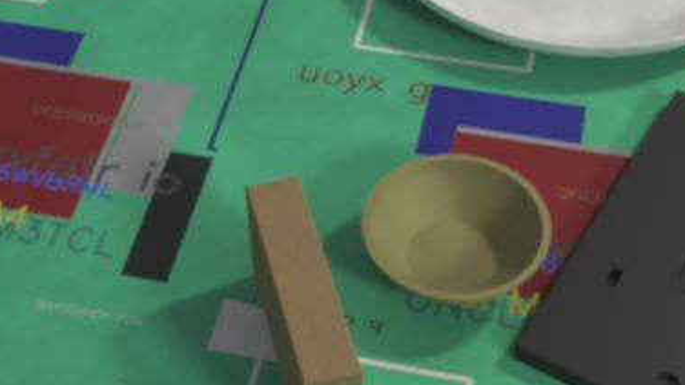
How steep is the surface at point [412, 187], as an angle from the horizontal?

56°

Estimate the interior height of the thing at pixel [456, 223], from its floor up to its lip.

2 cm

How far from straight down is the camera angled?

41°

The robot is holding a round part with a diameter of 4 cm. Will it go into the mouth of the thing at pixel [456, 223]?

yes

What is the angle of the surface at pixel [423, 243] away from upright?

89°

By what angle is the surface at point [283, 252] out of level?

0°

